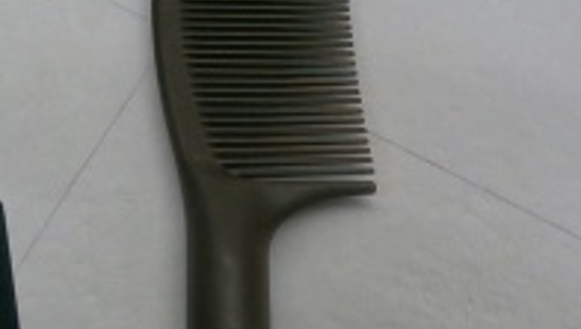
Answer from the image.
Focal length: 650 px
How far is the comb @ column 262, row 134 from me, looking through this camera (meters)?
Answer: 0.16 m
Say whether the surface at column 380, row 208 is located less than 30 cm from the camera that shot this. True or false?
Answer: True
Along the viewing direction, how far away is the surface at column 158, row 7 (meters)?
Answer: 0.17 m
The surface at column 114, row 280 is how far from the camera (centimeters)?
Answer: 15 cm
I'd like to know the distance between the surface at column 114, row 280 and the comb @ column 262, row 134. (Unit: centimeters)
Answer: 5 cm
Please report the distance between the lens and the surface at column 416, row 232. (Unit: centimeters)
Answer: 16 cm
